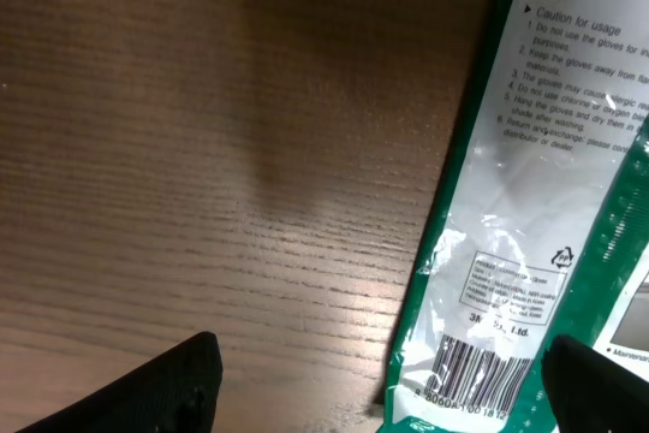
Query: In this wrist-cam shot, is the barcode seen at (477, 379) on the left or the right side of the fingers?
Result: right
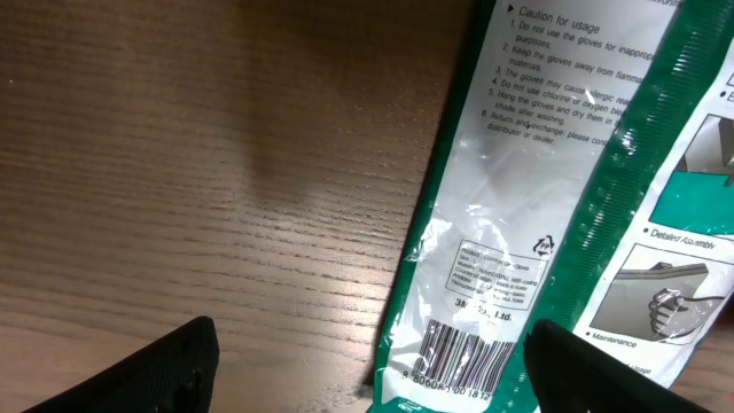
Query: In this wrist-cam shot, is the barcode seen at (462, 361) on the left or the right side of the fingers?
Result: right
